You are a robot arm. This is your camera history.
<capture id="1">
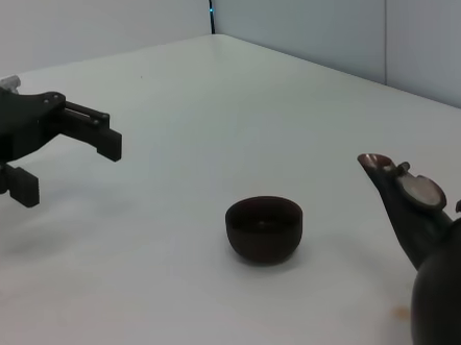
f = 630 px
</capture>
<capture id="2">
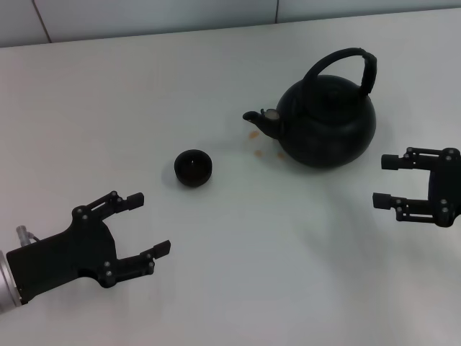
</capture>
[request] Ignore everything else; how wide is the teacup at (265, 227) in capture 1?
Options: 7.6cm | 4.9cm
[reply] 4.9cm
